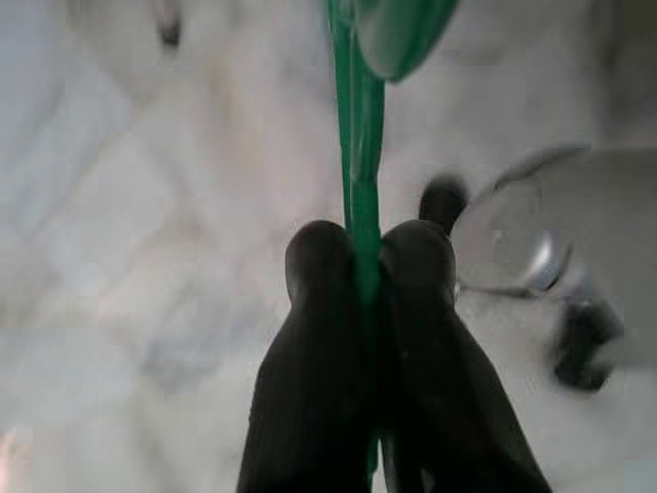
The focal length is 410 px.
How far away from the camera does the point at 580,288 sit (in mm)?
211

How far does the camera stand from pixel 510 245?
228 mm

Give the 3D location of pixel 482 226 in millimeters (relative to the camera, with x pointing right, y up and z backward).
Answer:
(132, 18, -358)

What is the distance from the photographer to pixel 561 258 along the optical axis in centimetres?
20.5

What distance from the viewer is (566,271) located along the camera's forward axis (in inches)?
8.16

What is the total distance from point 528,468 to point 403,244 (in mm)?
43

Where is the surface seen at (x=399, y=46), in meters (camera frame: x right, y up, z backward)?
(0.012, 0.035, -0.071)

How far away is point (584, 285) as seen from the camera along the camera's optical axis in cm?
20.8

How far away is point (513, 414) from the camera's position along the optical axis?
6.3 centimetres

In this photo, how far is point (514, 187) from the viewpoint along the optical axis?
294 millimetres

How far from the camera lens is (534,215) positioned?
21.1 cm

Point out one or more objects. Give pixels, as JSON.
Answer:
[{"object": "thin green plastic hanger", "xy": [358, 154]}]
